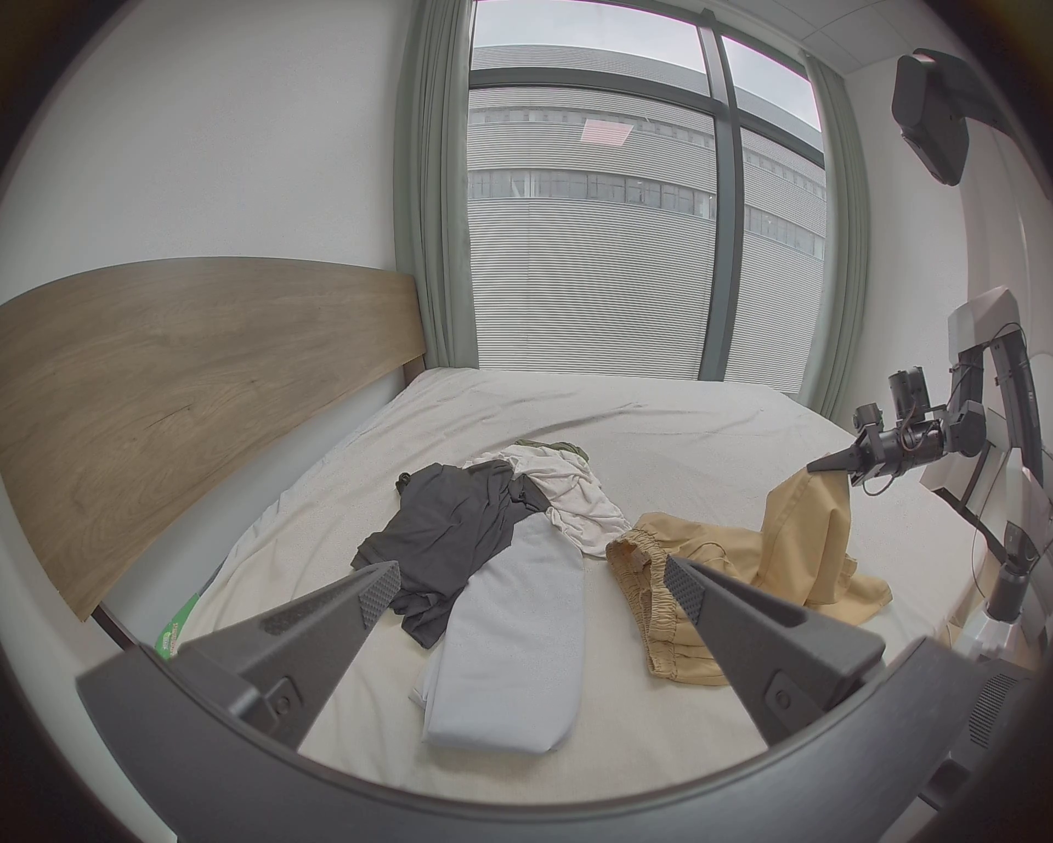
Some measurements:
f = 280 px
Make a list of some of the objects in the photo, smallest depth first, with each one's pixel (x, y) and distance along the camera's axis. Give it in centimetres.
1. black garment: [449, 521], 42.2 cm
2. white garment: [580, 509], 46.7 cm

